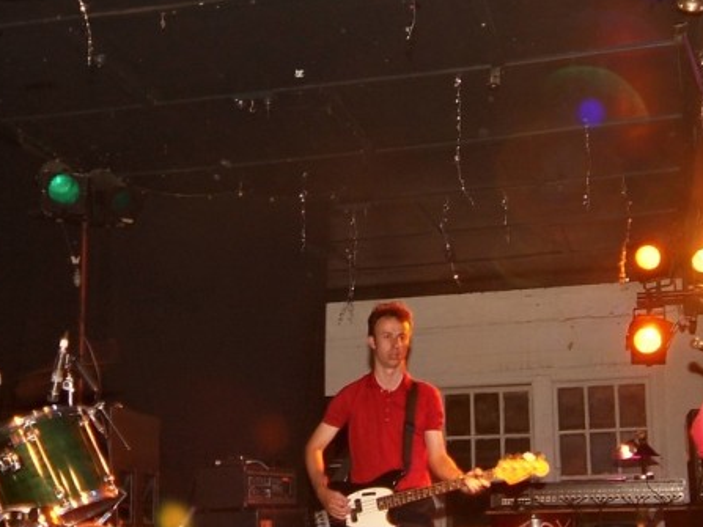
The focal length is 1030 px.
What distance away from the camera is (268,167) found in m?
9.06

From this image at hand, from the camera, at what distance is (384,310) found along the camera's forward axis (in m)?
5.99

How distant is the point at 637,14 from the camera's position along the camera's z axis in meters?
6.41

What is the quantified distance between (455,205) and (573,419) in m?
4.27

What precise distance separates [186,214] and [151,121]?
4.19ft

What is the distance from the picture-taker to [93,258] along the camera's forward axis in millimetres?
8900

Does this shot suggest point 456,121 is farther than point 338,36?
Yes

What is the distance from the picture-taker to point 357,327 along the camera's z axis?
14205 millimetres

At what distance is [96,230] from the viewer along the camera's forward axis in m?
8.99

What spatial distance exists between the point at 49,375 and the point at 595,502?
532cm

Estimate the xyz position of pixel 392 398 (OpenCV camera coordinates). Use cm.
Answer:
(24, 79, 591)

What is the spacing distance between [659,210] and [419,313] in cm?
427

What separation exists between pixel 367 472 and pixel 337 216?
509 centimetres

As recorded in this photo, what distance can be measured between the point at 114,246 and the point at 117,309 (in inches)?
22.4

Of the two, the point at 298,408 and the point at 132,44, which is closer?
the point at 132,44

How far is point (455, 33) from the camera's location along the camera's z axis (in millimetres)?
6726

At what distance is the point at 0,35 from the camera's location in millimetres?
6780

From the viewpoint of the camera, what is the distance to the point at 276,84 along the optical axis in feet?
24.6

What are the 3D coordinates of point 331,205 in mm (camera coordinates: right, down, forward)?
(-178, -543, 10109)

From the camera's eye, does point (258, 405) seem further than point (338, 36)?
Yes

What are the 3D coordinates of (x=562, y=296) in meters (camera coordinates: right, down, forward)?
(2.80, 0.45, 13.43)
